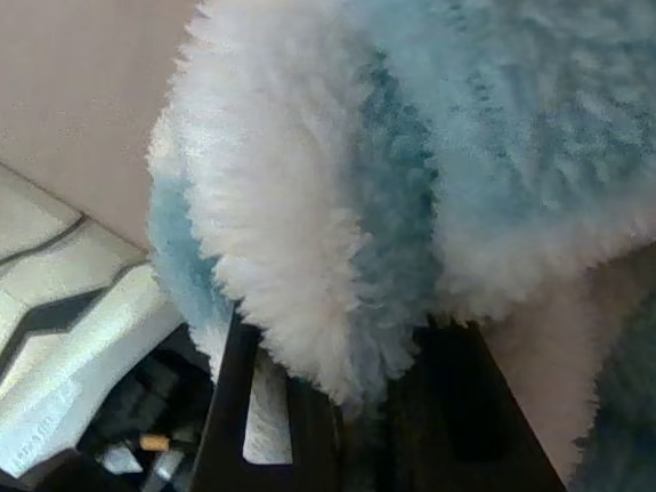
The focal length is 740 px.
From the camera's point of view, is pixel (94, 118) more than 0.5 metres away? No
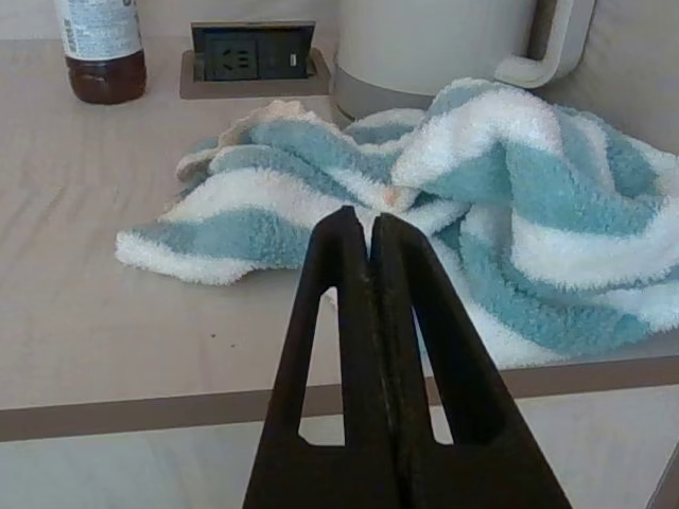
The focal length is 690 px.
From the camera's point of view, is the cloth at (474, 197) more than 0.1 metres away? Yes
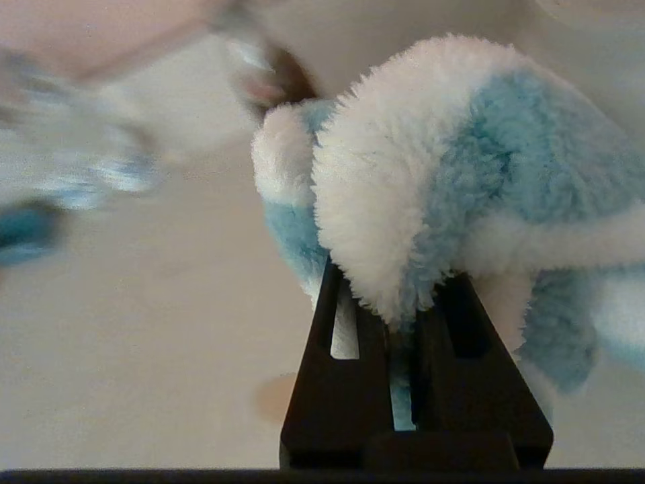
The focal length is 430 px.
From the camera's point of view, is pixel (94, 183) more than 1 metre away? No
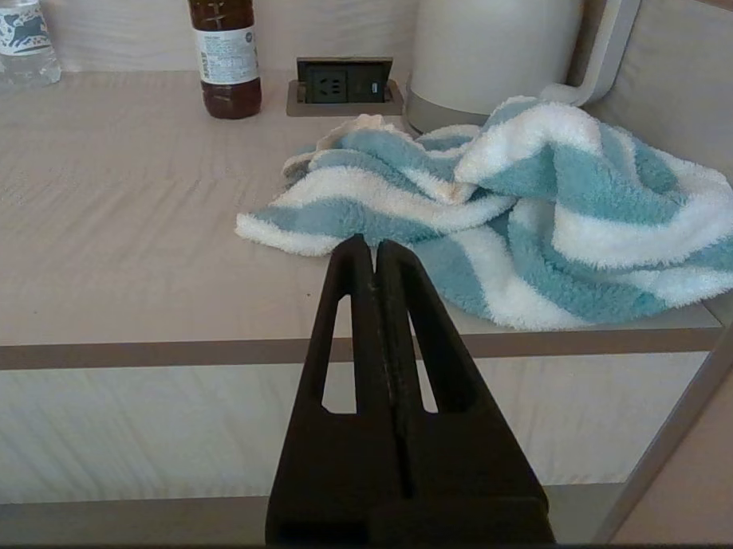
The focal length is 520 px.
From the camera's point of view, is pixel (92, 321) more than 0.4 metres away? No
